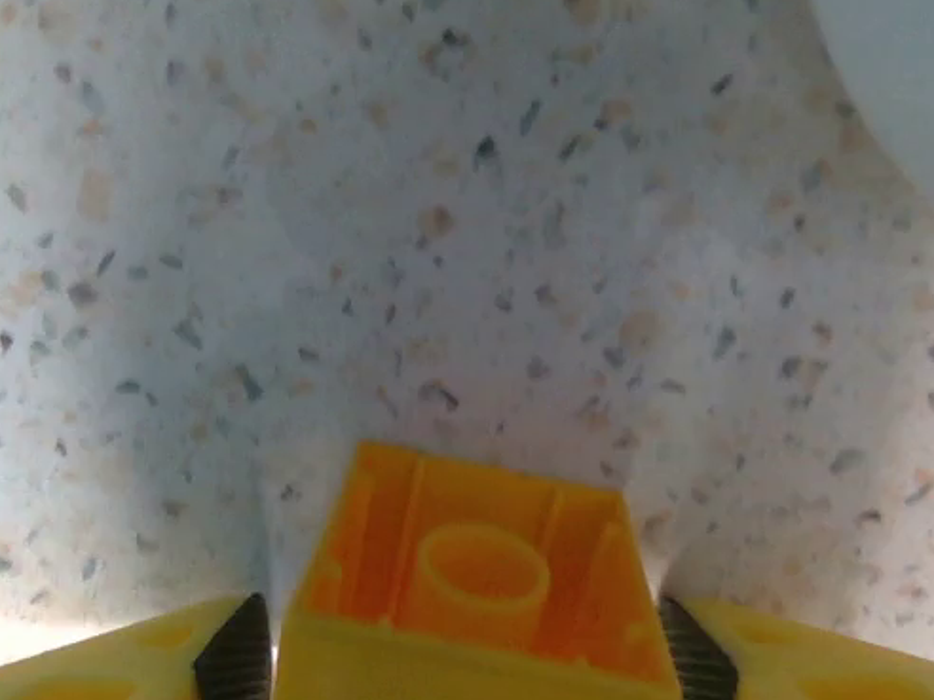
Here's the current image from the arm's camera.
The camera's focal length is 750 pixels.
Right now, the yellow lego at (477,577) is 2 cm from the gripper tips.
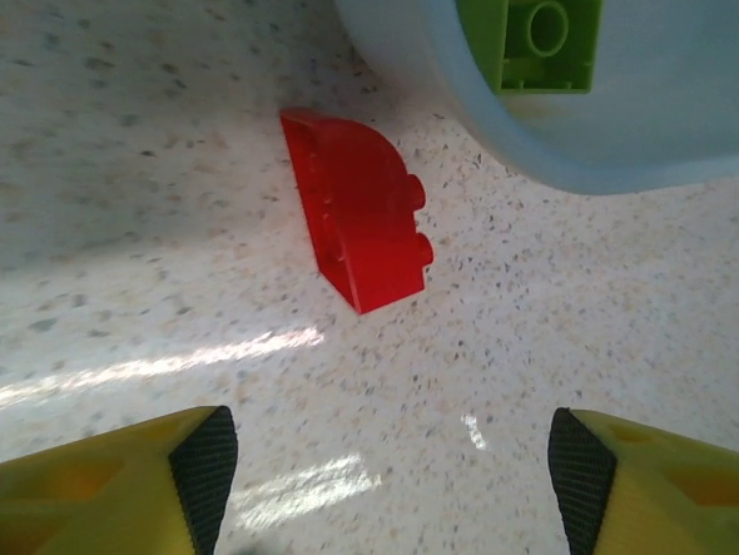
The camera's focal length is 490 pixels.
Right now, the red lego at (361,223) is 5 cm from the gripper tips.
